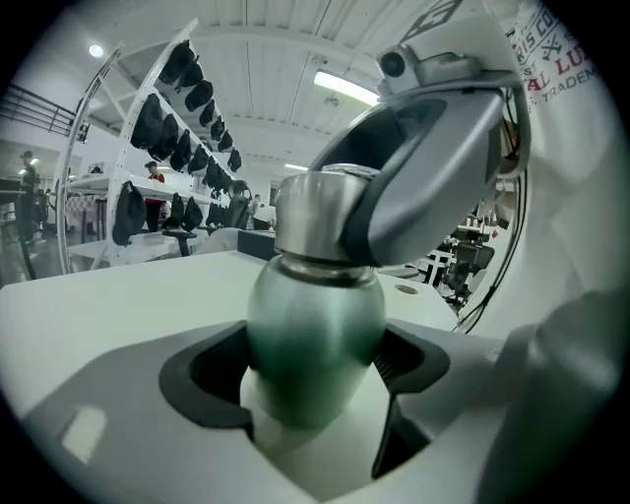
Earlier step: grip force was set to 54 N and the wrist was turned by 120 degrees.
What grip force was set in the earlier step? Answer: 54 N
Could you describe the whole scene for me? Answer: A gripper with dark pads is around a rounded, metallic green container on a white table, and another grey robotic gripper is at its silver top. Behind the table is a large, bright room with a white rack holding rows of black bags or similar dark items. A few people are visible in the background, and a wall on the right has printed lettering.
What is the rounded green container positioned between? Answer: The dark pads of the gripper
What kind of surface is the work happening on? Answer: It is a plain, pale white tabletop.
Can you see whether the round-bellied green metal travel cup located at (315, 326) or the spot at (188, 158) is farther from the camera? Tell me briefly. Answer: The spot at (188, 158).
